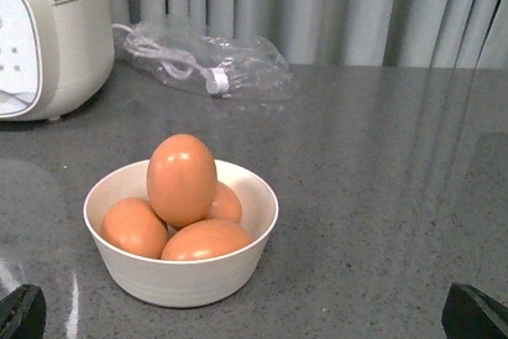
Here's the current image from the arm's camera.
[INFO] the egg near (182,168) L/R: left
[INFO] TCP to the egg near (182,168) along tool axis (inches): 7
